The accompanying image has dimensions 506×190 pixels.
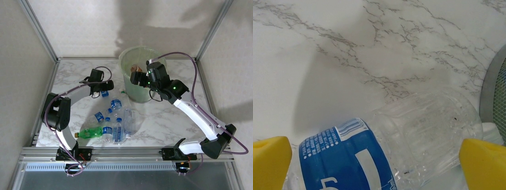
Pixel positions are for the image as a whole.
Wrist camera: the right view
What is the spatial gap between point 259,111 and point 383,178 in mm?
111

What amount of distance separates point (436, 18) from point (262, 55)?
0.172m

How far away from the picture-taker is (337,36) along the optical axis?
6.31 inches

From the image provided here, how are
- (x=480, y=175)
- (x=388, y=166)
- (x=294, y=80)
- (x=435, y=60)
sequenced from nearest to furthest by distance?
(x=480, y=175) < (x=388, y=166) < (x=294, y=80) < (x=435, y=60)

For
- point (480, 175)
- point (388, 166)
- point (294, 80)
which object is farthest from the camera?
point (294, 80)

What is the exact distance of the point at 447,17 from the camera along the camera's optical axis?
0.196 metres

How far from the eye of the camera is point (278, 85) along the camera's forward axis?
0.144 m

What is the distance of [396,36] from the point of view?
17.7 cm

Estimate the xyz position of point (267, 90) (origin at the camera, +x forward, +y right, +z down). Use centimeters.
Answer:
(14.1, -9.1, -0.3)

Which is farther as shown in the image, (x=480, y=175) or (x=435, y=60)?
(x=435, y=60)

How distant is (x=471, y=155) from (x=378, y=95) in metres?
0.097

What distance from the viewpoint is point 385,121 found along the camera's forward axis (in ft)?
0.537

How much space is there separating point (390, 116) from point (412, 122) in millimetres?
22

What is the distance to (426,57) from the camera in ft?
0.608

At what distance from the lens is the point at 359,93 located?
0.534ft

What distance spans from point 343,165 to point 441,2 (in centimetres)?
19.2

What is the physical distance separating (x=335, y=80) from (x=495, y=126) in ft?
0.515

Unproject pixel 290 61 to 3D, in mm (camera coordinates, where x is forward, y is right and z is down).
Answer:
(147, -75, -28)

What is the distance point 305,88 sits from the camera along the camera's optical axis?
0.150m

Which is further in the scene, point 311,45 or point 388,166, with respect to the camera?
point 311,45

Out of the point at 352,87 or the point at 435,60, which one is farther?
the point at 435,60

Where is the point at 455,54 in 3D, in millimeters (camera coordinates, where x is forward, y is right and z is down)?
(196, 82, -44)

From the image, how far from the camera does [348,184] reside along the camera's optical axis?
94 millimetres
